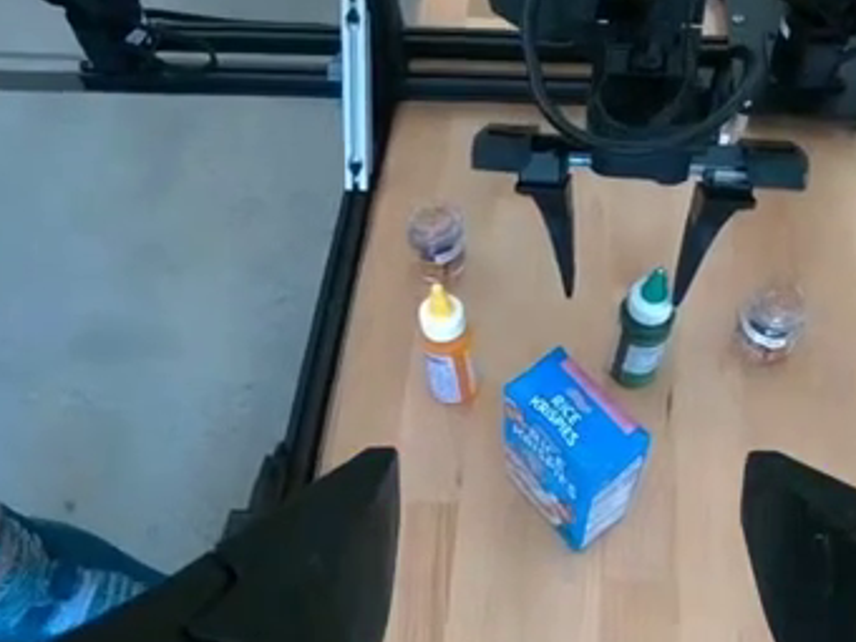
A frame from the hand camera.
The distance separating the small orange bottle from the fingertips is 39 cm.
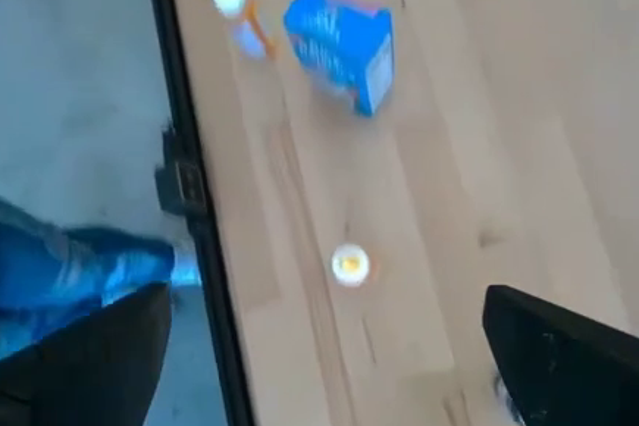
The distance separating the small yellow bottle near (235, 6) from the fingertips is 37 cm.
